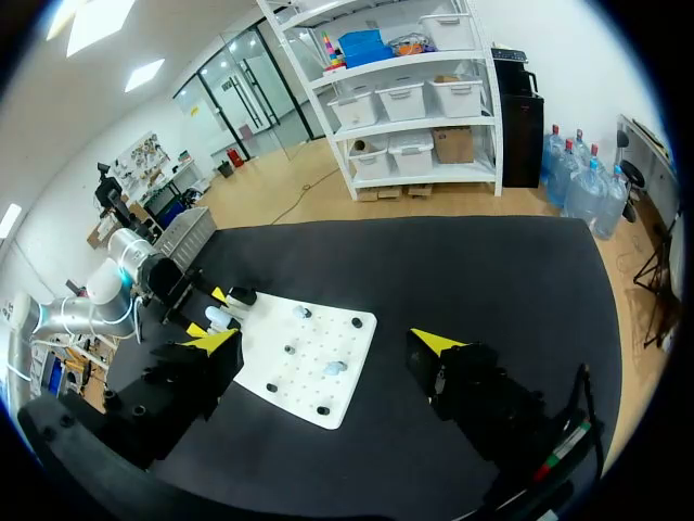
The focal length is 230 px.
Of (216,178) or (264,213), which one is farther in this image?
(216,178)

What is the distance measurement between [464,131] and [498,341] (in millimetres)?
1529

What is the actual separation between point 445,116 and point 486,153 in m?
0.636

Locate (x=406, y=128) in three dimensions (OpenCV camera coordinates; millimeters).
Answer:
(452, -772, 1222)

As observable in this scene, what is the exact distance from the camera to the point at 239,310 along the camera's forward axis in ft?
1.263

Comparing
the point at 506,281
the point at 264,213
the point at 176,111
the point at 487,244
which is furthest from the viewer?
the point at 176,111

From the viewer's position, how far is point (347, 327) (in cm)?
29.2

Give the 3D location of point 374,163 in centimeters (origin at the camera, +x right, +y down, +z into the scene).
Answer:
(29.6, -64.2, 153.6)

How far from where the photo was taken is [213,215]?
2.921 metres

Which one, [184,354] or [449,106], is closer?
[184,354]

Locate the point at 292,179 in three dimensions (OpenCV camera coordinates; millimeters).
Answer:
(-487, -878, 2618)

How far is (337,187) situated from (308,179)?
514 millimetres

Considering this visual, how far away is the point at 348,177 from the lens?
171.2 cm

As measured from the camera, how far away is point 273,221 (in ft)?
6.906

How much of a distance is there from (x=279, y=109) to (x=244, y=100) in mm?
779

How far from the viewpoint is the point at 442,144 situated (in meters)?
1.348

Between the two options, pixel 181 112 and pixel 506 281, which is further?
pixel 181 112

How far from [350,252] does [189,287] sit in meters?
0.308

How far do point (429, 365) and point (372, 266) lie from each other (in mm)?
278

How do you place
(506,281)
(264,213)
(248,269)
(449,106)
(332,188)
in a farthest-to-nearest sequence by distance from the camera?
(264,213), (332,188), (449,106), (248,269), (506,281)

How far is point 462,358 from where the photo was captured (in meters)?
0.065

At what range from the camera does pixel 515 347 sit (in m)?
0.186

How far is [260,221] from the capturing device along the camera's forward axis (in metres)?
2.210
